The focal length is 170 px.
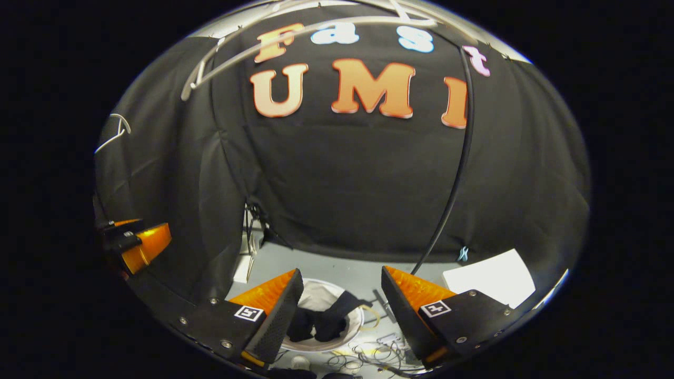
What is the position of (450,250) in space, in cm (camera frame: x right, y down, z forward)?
(91.3, 52.9, 107.8)

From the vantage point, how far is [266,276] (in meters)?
1.036

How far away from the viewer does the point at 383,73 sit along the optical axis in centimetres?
55.4

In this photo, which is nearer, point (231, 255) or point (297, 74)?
point (297, 74)

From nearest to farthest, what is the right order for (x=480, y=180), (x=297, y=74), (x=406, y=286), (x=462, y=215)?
(x=406, y=286)
(x=297, y=74)
(x=480, y=180)
(x=462, y=215)

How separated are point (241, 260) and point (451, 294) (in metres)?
1.368

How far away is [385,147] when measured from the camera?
765mm

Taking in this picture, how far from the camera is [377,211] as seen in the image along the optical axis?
0.983 meters

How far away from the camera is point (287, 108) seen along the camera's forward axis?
71.9 centimetres

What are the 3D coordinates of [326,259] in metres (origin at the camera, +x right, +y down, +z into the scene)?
(-0.100, 0.602, 1.254)

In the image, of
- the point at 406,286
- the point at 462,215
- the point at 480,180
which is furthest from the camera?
the point at 462,215

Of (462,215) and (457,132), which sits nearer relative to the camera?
(457,132)

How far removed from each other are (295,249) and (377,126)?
1.189m

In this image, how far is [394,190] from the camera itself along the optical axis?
890 mm

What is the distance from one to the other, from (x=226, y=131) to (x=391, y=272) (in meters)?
1.131

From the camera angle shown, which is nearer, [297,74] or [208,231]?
[297,74]

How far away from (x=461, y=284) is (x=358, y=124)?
91.4 centimetres

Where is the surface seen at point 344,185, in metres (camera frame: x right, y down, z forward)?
(0.030, -0.051, 0.919)

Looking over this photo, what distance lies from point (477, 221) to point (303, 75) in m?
1.502

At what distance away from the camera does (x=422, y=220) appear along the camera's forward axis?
0.971 meters

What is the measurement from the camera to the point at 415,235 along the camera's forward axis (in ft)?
3.429

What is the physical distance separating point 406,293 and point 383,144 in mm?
764

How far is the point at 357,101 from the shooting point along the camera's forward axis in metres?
0.658
